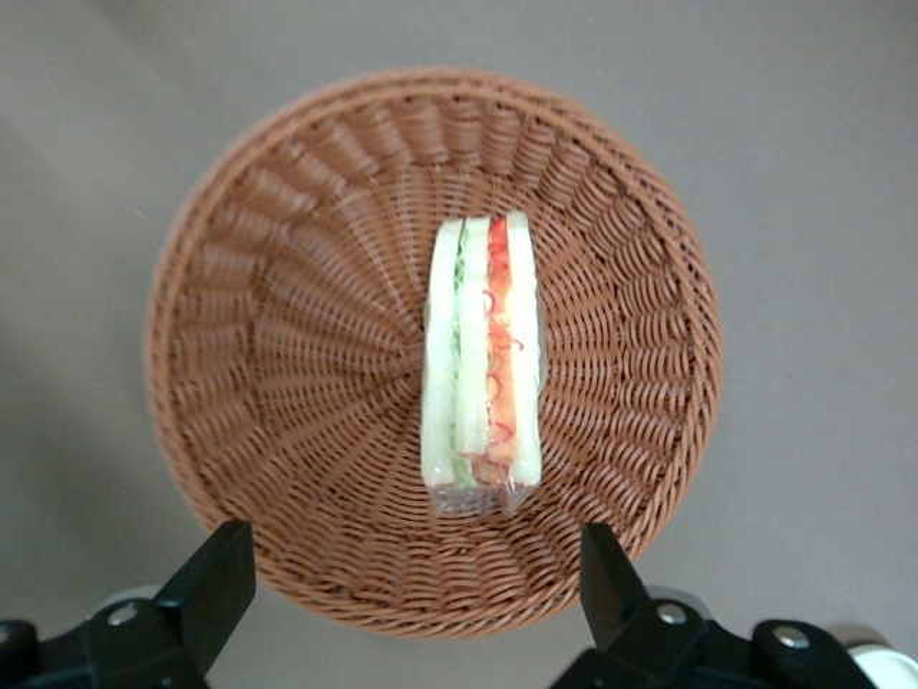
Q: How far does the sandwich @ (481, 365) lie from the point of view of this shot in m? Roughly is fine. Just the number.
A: 0.23
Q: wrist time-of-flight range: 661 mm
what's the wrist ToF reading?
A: 661 mm
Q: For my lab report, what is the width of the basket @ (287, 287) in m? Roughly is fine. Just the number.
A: 0.29
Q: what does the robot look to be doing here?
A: It seems to be picking up a wrapped sandwich from a wicker basket or placing it there.
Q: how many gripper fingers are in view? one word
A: Two
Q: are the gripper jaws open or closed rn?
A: The gripper jaws are open.
